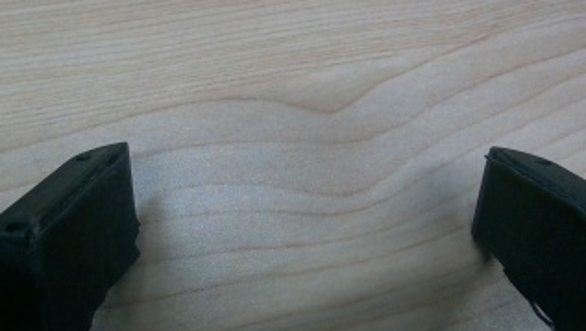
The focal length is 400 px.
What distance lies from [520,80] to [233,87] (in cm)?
7.9

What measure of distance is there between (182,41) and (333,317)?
8.6 cm

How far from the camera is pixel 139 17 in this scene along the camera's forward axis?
120 mm

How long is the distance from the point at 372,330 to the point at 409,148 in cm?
4.4

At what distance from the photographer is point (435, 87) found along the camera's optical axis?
11.2cm

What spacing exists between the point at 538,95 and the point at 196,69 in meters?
0.094

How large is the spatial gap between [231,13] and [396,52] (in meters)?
0.051

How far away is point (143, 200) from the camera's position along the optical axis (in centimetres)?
13.5

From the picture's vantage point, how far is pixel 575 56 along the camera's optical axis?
118 millimetres

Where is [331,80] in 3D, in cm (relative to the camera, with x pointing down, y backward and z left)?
(-2.4, -11.2, -1.1)

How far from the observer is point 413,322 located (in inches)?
3.46

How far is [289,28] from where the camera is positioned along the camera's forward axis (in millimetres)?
120

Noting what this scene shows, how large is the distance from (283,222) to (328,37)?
0.191 ft

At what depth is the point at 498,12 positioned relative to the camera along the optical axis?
0.127 meters

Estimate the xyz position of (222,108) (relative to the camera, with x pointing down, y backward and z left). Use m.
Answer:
(-0.015, -0.106, 0.019)

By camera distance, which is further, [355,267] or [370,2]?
[370,2]

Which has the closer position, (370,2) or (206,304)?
(206,304)

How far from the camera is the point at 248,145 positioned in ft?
0.335

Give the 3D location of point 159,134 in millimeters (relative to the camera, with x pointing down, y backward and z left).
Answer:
(-8, -103, 35)

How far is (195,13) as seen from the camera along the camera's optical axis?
0.122m
